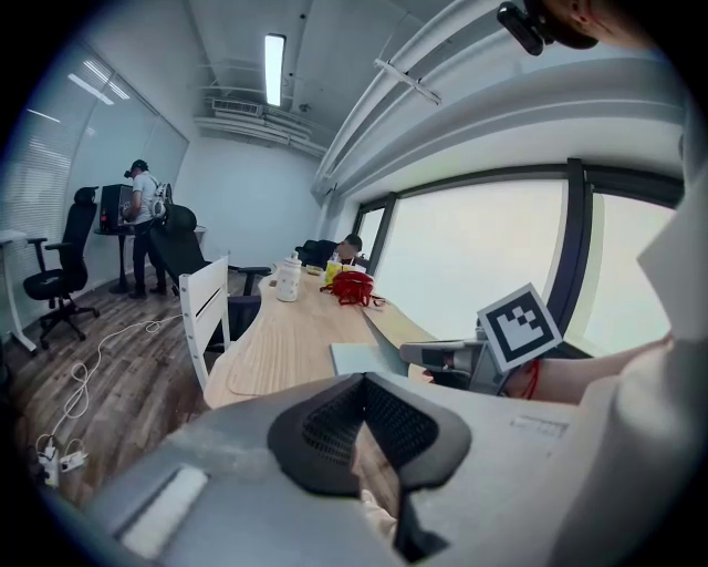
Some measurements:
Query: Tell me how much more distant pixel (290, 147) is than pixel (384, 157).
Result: The depth of pixel (290, 147) minus the depth of pixel (384, 157) comes out to 1.24 m.
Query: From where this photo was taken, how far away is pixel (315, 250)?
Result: In this image, the depth of pixel (315, 250) is roughly 1.67 m.
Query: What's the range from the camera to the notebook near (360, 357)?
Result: Looking through the camera, the notebook near (360, 357) is about 0.40 m away.
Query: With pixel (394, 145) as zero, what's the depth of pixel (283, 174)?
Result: The additional distance from the camera to pixel (283, 174), beyond pixel (394, 145), is 1.60 m.
